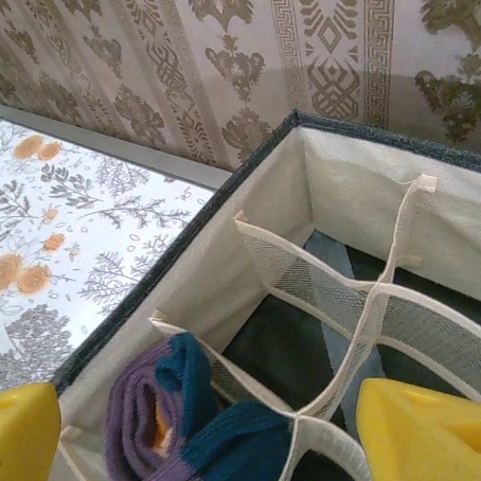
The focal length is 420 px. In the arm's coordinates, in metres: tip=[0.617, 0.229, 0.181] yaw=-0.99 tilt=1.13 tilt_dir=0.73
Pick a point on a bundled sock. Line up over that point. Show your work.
Bundled sock: at (173, 444)
Going straight down, the gripper lands at: (269, 464)
Gap right in the picture ≈ -0.033 m
Gap up in the picture ≈ 0.007 m
Picture right, in the arm's axes = (cos(yaw), sin(yaw)) = (cos(-0.99), sin(-0.99)) = (0.549, -0.836)
Picture up, in the arm's axes = (-sin(yaw), cos(yaw)) = (0.836, 0.549)
Move = gap right × picture right + gap up × picture up = -0.033 × (0.549, -0.836) + 0.007 × (0.836, 0.549) = (-0.012, 0.031) m
Goal = tip + move = (0.617, 0.229) + (-0.012, 0.031) = (0.605, 0.260) m
Distance to move = √((-0.012)² + 0.031²) = 0.033 m
Lined up to begin with (within 0.02 m)? 0.033 ≥ 0.02, so no
